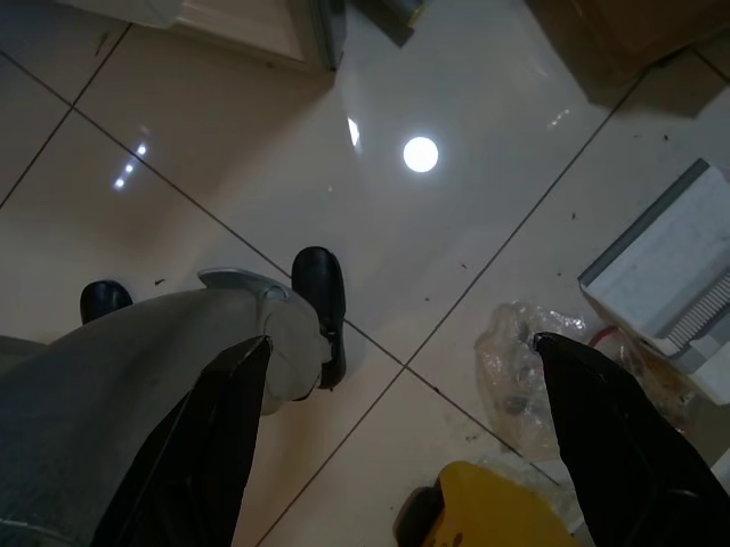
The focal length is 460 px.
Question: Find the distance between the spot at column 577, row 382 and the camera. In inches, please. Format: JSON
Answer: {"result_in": 4}

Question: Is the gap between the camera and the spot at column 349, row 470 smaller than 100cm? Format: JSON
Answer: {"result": true}

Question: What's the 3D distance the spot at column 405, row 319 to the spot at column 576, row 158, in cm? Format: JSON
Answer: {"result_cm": 30}

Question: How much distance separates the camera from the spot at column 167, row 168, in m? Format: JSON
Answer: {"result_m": 0.60}

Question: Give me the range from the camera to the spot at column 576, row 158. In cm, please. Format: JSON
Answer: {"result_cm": 60}

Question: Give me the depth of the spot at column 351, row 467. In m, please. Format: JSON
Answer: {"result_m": 0.64}

